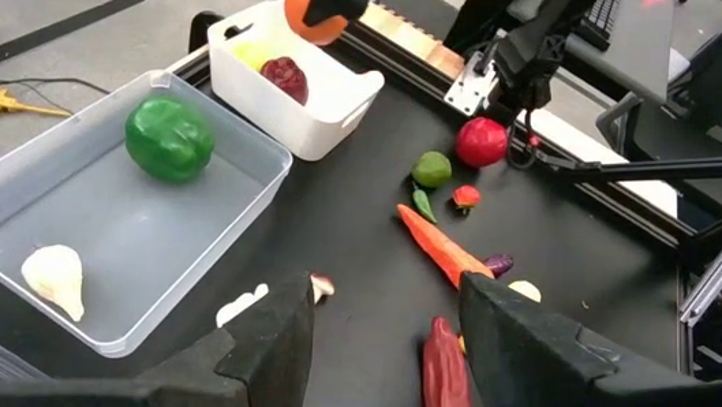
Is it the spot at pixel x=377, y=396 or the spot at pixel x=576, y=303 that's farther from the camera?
the spot at pixel x=576, y=303

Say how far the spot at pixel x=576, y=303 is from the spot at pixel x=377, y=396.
approximately 30.7 cm

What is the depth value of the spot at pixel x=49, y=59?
approximately 158.6 cm

